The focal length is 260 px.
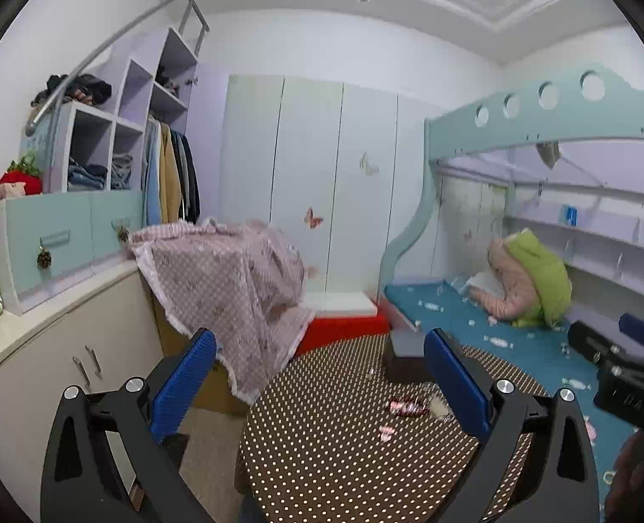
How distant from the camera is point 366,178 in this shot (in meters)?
1.638

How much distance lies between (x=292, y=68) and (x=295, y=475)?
1.957m

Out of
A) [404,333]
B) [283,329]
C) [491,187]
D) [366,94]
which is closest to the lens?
[404,333]

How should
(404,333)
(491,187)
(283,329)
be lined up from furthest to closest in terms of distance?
(491,187) → (283,329) → (404,333)

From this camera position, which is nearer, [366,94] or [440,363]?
[440,363]

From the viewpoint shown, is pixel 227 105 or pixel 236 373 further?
pixel 227 105

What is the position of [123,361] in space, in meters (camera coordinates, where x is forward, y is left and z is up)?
(0.663, 0.699, -0.356)

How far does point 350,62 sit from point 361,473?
2057 millimetres

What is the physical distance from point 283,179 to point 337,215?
422 millimetres

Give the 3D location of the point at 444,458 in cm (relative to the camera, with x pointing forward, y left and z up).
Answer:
(25.1, -17.0, -27.4)

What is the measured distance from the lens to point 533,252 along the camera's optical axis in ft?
3.917

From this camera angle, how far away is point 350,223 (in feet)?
5.578

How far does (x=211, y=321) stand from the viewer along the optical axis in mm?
923

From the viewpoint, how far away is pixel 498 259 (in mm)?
1375

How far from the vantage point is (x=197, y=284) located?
0.890 m

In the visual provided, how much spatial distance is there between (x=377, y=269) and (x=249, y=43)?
1898 millimetres

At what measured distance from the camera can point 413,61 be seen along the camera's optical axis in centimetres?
146.5

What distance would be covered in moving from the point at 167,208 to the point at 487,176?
2208 millimetres

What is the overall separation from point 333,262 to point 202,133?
1211mm

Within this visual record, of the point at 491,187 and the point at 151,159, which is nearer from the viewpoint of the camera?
the point at 151,159

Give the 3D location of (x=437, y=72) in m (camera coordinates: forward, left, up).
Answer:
(1.505, -0.932, 1.509)

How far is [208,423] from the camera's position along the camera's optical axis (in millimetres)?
986

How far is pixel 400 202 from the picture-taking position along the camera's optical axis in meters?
1.704
